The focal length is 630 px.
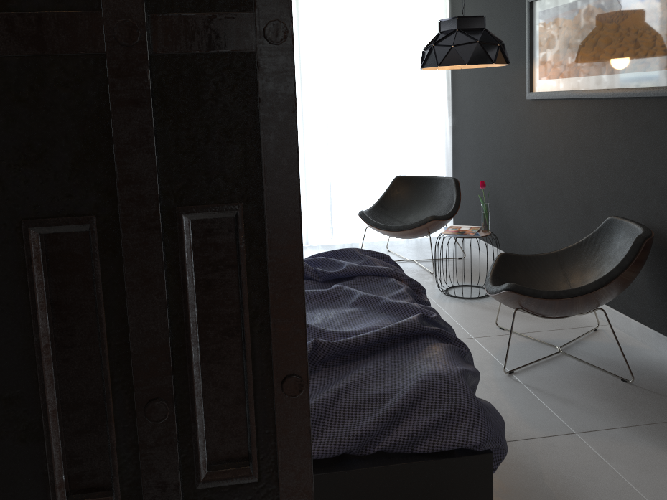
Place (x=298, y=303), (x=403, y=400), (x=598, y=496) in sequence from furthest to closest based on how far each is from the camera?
(x=598, y=496) → (x=403, y=400) → (x=298, y=303)

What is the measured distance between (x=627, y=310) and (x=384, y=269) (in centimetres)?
167

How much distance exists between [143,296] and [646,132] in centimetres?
337

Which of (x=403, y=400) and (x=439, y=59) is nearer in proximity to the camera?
(x=403, y=400)

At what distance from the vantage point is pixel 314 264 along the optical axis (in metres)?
3.09

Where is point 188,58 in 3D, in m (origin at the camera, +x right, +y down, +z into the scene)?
(-0.13, -0.17, 0.55)

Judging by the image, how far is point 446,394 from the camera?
6.49 feet

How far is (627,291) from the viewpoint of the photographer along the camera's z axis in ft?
12.0

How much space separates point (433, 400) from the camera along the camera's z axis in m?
1.97

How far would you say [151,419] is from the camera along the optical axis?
0.59 metres

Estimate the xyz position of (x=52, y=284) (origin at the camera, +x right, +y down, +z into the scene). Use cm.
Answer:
(-25, 3, 57)

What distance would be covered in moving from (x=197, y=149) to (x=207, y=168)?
0.02 meters

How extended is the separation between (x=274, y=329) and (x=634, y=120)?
3355 millimetres

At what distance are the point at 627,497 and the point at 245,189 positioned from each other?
2.18 metres

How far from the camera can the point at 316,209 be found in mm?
6106

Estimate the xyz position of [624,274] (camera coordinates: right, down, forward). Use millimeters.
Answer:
(1348, 110, 2982)

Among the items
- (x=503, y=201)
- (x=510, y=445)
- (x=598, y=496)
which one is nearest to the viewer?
(x=598, y=496)

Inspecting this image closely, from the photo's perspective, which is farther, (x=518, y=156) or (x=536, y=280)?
(x=518, y=156)

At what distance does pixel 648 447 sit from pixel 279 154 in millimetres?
2492

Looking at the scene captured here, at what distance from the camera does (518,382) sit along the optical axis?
314cm

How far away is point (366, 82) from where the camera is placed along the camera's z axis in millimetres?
5945

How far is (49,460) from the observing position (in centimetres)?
59

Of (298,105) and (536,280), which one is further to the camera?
(298,105)
